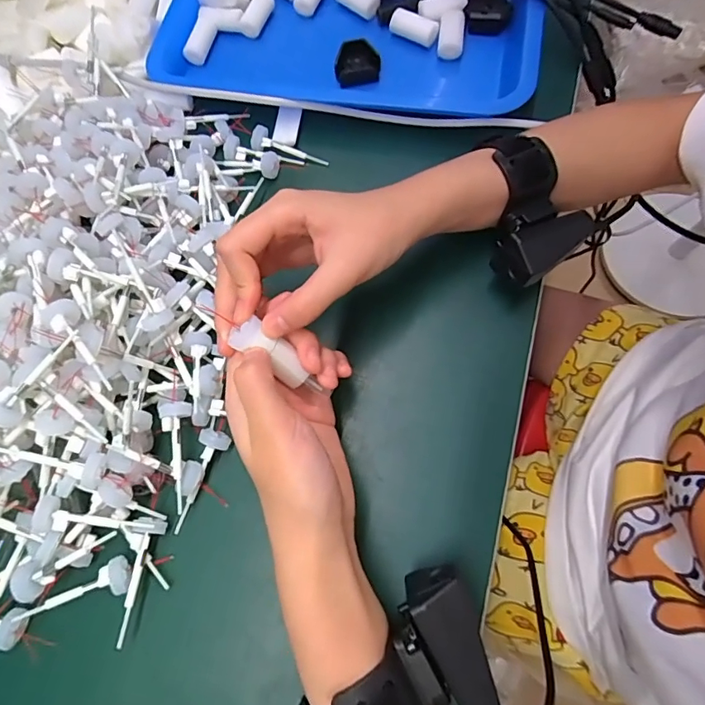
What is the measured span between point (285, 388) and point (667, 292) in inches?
40.95

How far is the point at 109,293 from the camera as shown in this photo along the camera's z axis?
1.008ft

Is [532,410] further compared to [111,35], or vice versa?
[532,410]

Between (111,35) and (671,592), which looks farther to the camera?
(111,35)

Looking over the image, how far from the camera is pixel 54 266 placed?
286 mm

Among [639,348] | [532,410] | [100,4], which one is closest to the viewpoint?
[100,4]

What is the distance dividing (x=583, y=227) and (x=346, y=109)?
206 millimetres

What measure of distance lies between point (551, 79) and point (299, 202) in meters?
0.29

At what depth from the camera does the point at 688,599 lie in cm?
33.3

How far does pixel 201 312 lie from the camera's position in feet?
1.06

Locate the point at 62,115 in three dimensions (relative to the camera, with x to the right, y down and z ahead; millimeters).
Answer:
(-238, -195, 359)

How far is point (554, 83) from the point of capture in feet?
1.30

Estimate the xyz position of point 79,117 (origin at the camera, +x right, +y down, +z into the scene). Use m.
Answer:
(-0.221, -0.191, 0.356)

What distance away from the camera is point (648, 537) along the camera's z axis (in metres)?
0.38

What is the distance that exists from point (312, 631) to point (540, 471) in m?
0.37

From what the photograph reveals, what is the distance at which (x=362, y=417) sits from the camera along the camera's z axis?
331mm

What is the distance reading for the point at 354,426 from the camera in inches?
12.95

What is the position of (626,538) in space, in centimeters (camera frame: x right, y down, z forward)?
(20.0, 13.3, 38.5)

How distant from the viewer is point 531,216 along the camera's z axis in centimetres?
31.4

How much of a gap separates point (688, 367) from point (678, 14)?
1.28m

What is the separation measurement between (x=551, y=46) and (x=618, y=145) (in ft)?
0.46

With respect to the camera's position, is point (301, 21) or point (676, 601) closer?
point (676, 601)

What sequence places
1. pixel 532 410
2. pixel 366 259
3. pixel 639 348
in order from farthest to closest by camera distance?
pixel 532 410 → pixel 639 348 → pixel 366 259
